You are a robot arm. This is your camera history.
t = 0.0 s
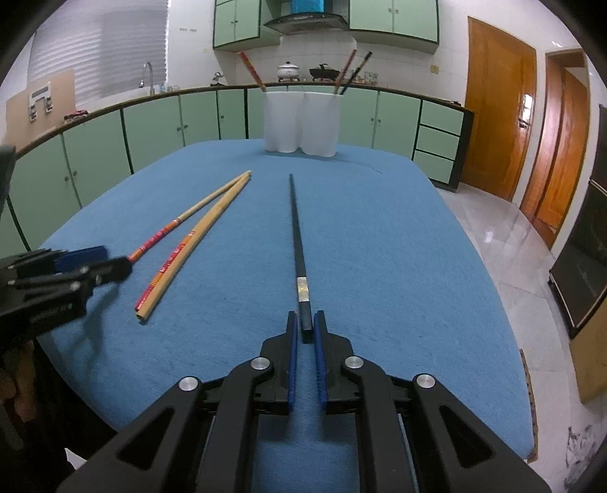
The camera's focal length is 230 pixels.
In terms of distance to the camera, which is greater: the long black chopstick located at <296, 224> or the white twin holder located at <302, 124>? the white twin holder
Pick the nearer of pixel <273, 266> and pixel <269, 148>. pixel <273, 266>
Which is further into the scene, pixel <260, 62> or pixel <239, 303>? pixel <260, 62>
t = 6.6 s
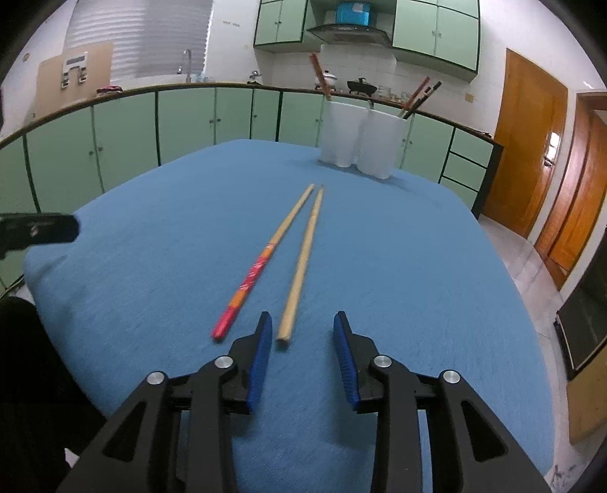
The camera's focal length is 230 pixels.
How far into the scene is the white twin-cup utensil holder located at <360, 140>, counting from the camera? approx. 375 mm
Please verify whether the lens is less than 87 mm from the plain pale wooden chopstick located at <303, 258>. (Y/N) N
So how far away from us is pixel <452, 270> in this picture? approx. 194 mm
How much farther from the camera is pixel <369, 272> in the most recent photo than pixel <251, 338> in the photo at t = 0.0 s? 55 mm
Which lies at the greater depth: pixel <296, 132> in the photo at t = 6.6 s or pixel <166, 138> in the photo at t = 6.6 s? pixel <296, 132> in the photo at t = 6.6 s
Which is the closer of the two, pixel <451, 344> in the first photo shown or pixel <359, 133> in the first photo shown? pixel <451, 344> in the first photo shown
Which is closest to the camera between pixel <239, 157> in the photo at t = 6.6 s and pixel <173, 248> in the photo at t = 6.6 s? pixel <173, 248> in the photo at t = 6.6 s
